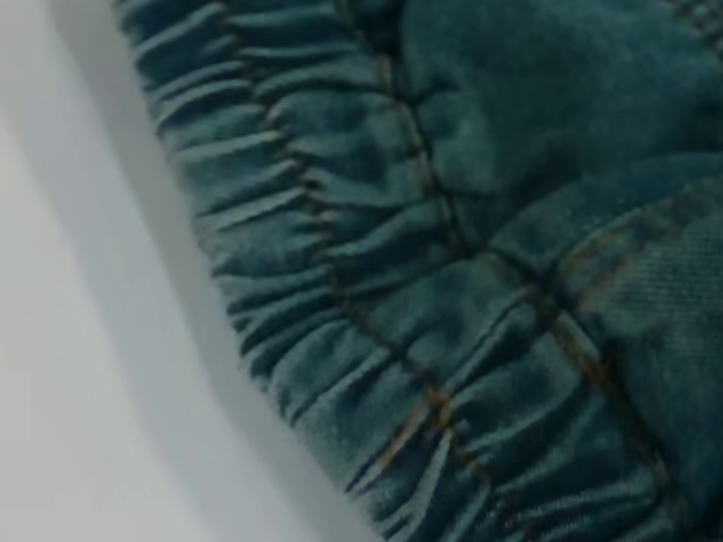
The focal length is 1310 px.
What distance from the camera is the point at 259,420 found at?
21.6cm

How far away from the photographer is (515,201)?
0.753ft

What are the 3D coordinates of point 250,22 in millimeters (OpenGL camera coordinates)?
(-20, 44, -235)

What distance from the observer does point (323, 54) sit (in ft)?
0.776

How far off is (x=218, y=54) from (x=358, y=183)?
34 mm

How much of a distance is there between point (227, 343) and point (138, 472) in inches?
1.02

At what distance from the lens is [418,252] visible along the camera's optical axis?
0.225 metres

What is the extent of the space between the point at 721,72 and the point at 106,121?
0.113 meters

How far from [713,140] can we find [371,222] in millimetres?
67

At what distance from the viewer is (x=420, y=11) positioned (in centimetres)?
24.2

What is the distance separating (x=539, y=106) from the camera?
23.4cm

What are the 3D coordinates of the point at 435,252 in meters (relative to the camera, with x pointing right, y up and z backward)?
(0.013, 0.003, -0.226)

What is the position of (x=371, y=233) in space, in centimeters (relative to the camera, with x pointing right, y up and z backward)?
(0.2, 0.6, -22.4)

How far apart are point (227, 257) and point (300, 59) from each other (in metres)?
0.040

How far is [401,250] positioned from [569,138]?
0.037 meters

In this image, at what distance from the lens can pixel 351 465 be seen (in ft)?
0.676

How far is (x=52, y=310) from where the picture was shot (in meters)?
0.218

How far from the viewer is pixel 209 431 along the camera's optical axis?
214mm
